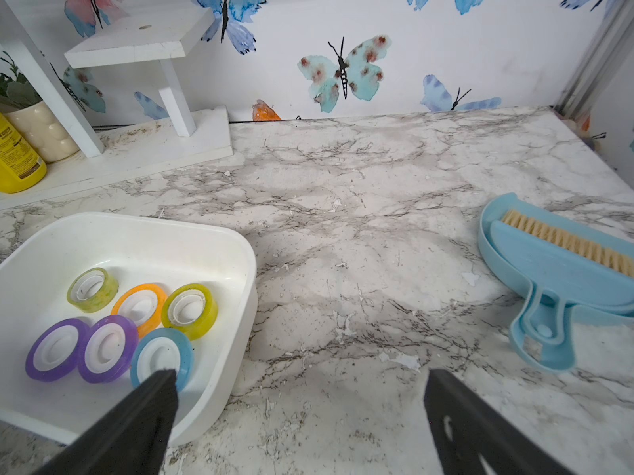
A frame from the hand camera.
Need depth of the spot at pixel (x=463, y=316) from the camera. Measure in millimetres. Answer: 252 mm
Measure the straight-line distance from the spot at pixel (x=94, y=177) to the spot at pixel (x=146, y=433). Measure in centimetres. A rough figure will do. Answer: 44 cm
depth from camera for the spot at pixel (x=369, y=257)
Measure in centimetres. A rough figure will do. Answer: 29 cm
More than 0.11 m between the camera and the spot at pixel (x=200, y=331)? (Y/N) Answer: Y
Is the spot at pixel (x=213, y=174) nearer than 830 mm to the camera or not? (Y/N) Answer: Y
